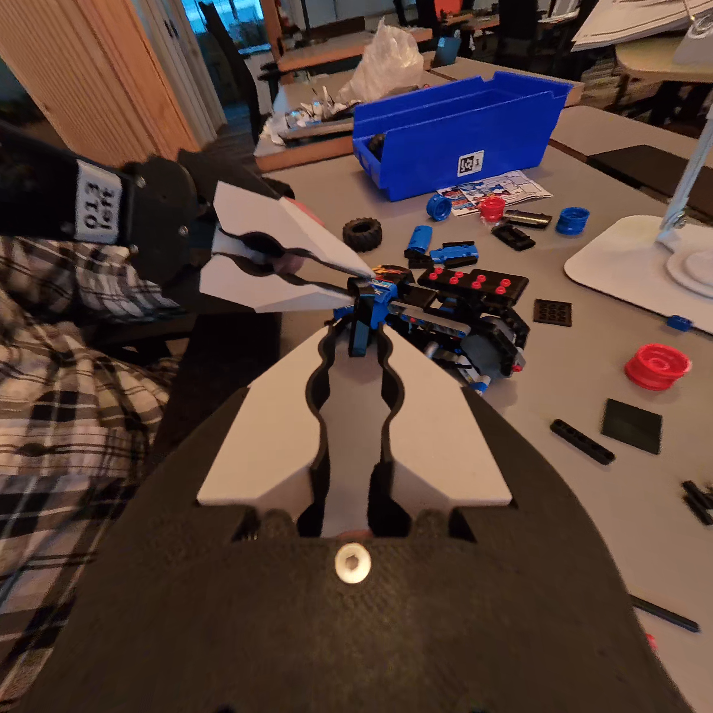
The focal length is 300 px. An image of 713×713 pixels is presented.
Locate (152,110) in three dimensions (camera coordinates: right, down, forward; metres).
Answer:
(-0.376, -0.453, 0.551)

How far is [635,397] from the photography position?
0.745ft

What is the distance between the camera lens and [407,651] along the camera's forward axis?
1.60 inches

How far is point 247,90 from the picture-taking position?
6.117ft

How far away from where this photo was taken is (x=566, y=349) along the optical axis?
26.4cm

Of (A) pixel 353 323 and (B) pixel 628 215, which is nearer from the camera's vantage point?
(A) pixel 353 323

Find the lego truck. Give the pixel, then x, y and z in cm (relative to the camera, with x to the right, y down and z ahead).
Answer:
[436, 316], at (6.1, -3.0, 22.8)

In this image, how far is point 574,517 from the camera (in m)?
0.060

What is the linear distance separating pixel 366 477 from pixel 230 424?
0.161m

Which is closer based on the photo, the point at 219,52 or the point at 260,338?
the point at 260,338

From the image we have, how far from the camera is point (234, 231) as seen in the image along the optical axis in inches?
6.71

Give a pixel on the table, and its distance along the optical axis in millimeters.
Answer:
[603, 504], 187 millimeters

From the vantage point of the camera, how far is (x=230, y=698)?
37 millimetres

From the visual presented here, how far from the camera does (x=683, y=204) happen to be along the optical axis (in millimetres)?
312

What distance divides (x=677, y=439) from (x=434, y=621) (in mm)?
263

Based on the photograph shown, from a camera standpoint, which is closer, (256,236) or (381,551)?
(381,551)

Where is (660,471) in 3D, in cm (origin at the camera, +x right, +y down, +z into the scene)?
(19.6, 7.5, 19.3)

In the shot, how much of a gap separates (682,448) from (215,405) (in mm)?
344

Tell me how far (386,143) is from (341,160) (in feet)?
0.989
